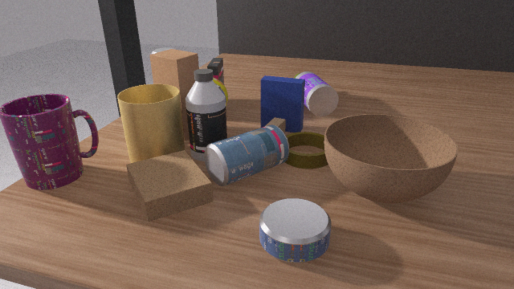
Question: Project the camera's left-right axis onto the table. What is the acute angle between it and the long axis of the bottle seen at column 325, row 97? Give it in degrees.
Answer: 78°.

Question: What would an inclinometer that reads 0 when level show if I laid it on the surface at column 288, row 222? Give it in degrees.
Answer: 0°.

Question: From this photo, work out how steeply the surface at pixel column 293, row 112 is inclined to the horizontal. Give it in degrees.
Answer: 90°.

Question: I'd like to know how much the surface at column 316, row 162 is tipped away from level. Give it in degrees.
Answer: 90°.

